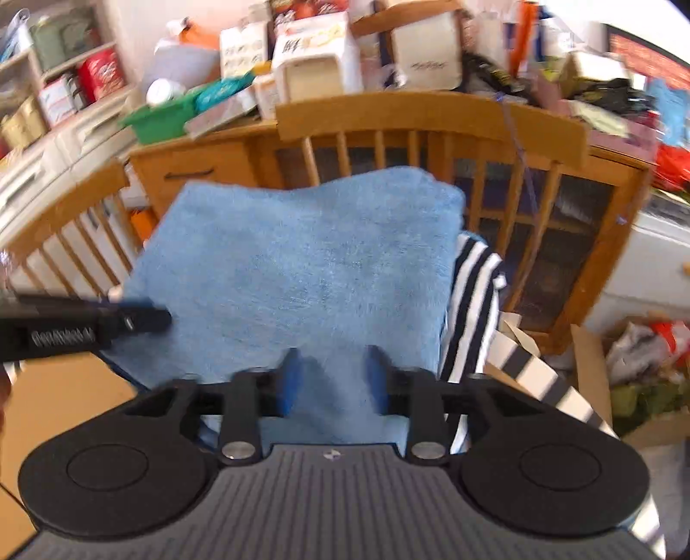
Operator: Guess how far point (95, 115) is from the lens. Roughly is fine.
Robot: About 78 centimeters from the camera.
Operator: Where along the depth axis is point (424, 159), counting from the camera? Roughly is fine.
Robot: About 43 centimeters from the camera.
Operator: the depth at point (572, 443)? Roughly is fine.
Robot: It's 5 centimeters away.
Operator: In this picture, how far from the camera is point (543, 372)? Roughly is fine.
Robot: 18 centimeters or so.
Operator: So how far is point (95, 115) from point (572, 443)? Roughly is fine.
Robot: ~136 centimeters
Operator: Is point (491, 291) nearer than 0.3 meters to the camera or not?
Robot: yep
